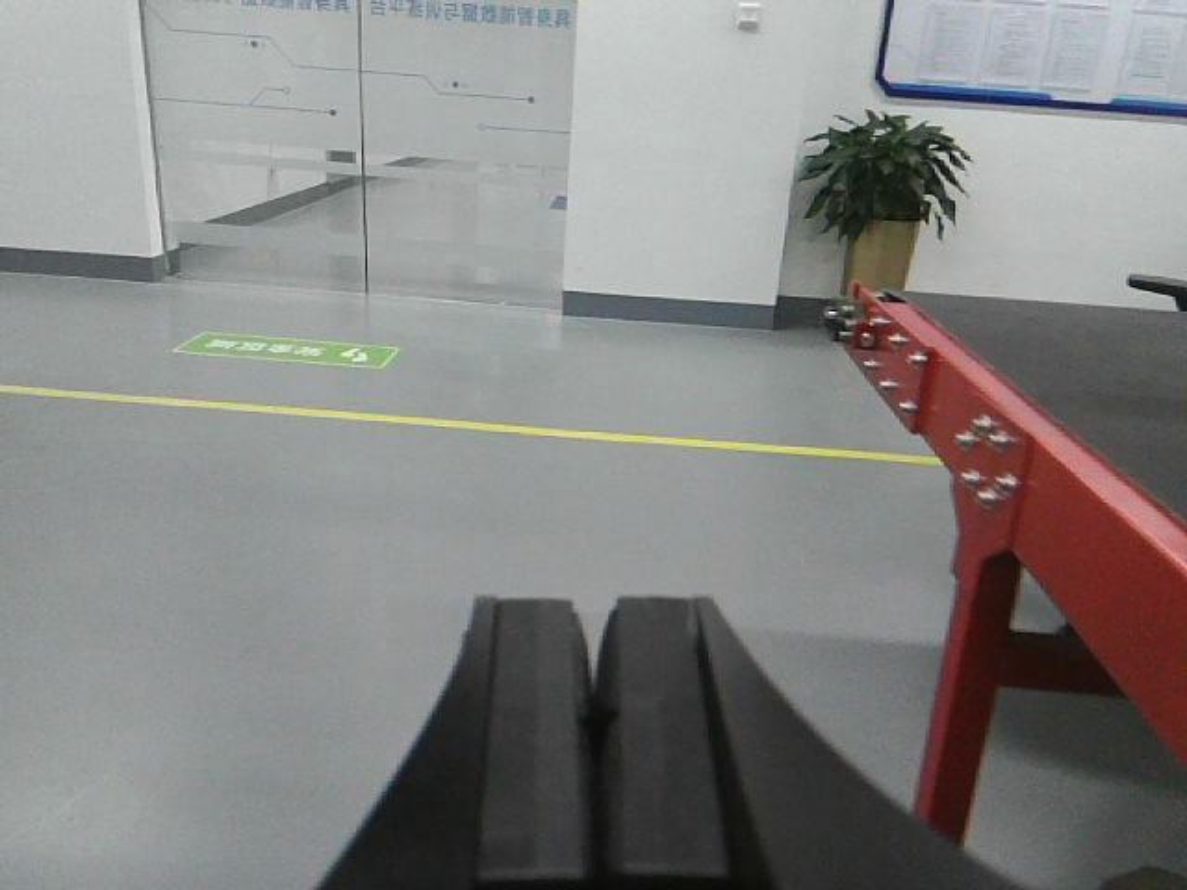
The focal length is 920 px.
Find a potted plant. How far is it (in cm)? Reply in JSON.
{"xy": [887, 167], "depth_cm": 370.3}
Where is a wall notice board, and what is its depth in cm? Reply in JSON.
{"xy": [1065, 54], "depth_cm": 385.9}
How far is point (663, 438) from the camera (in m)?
2.72
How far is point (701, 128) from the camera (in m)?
3.83
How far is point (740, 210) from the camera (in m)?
3.93
